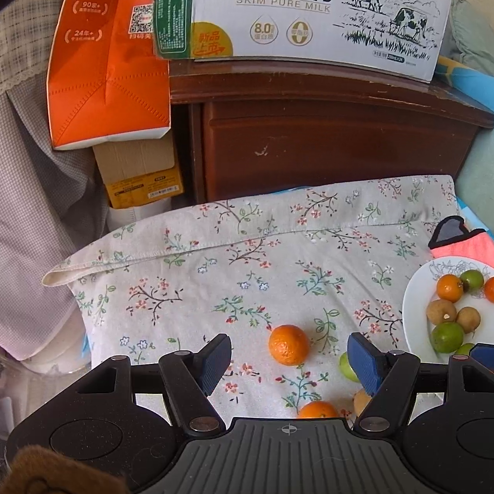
<question>If the image were spun a whole turn in its own plane, would the green fruit at <446, 336> lie to the right or left of the tangerine at <288, 343>?</question>
<answer>right</answer>
<question>If the photo were rotated 180 degrees, would the tangerine at <288, 343> be to the right or left of the green fruit at <446, 336>?</question>
<answer>right</answer>
